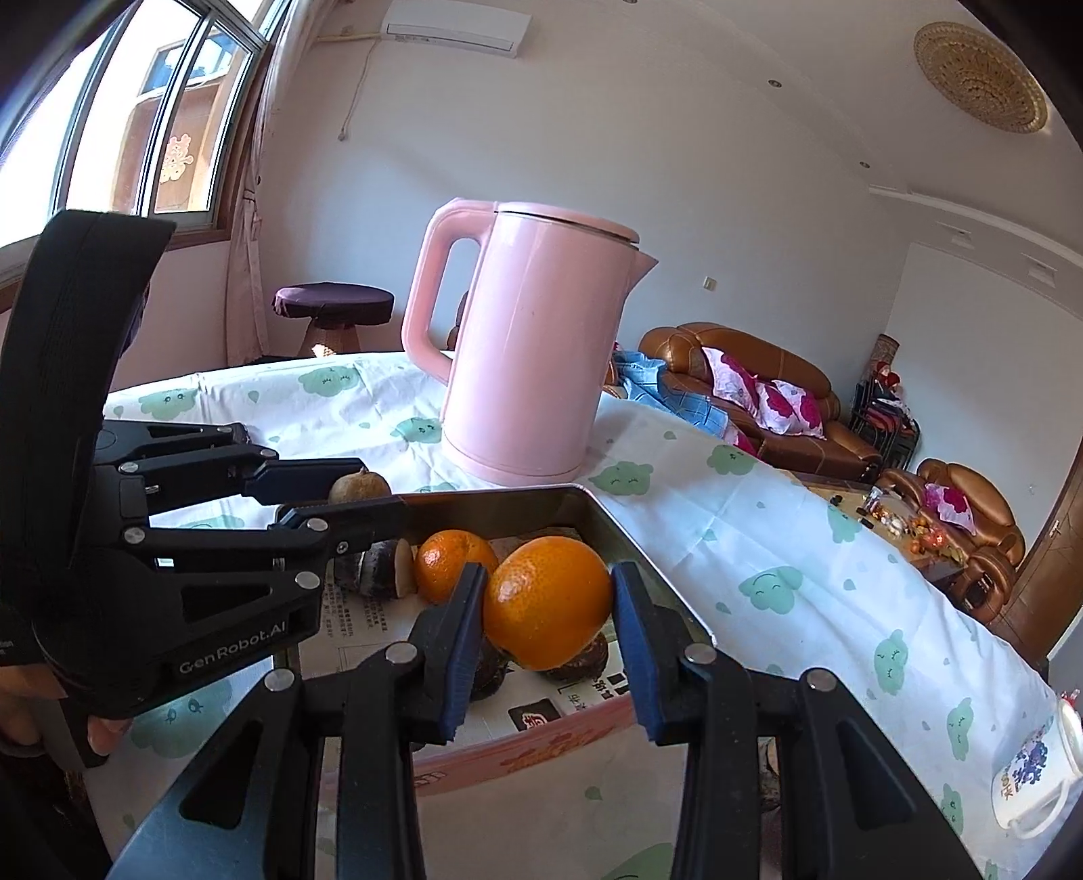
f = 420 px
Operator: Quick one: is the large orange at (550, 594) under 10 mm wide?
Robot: No
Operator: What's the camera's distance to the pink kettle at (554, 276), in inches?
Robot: ~10.9 in
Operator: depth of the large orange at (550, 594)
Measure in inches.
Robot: ~4.1 in
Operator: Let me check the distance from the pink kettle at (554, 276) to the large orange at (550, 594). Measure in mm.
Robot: ~243 mm
